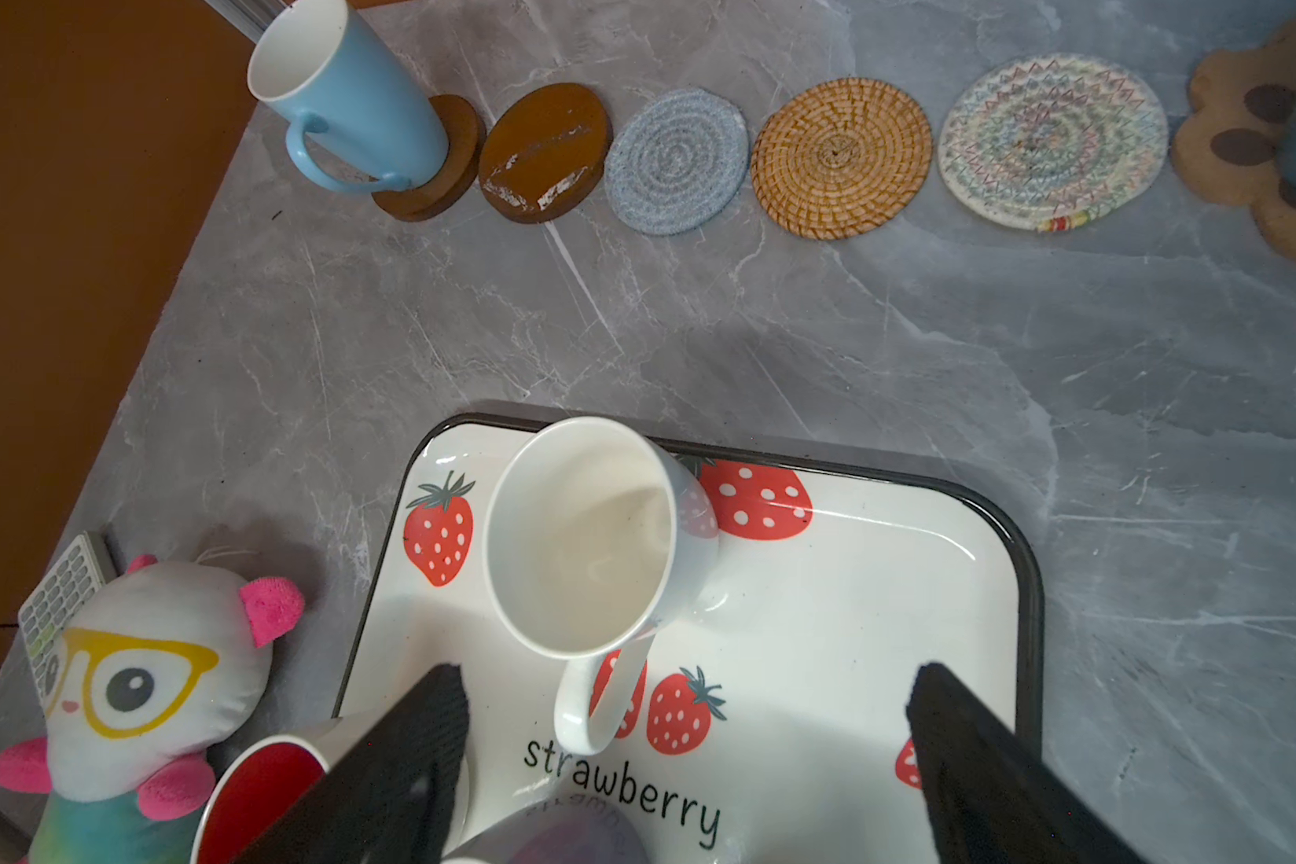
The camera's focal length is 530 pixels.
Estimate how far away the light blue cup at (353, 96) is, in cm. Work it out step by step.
Actual span: about 9.4 cm
Edges: (288, 151), (397, 61)
Span in pixels = sqrt((397 - 288)^2 + (151 - 61)^2) = 141 px
Depth = focal length * actual span / span in pixels = 530 * 9.4 / 141 = 35.3 cm
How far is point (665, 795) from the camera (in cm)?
25.6
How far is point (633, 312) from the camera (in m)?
0.344
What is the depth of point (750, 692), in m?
0.258
